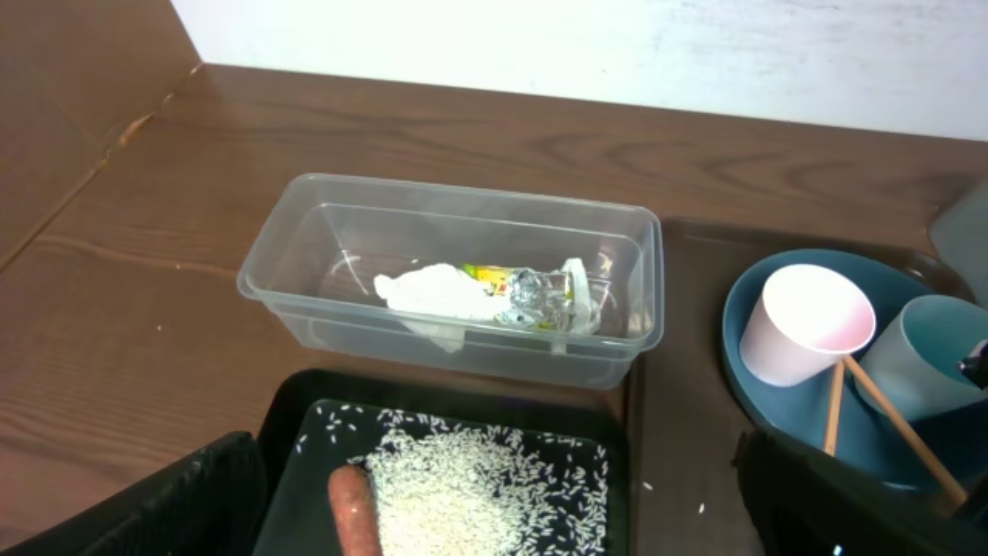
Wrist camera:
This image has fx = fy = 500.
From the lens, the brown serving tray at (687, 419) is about 403 mm away.
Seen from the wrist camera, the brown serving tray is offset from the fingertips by 153 mm to the right.
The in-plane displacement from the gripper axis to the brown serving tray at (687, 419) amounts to 153 mm to the right and 207 mm down.
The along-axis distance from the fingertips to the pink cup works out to 265 mm.
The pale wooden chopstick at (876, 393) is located 399 mm from the end effector's fingertips.
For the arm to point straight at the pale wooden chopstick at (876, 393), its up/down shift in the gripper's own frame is 168 mm down.
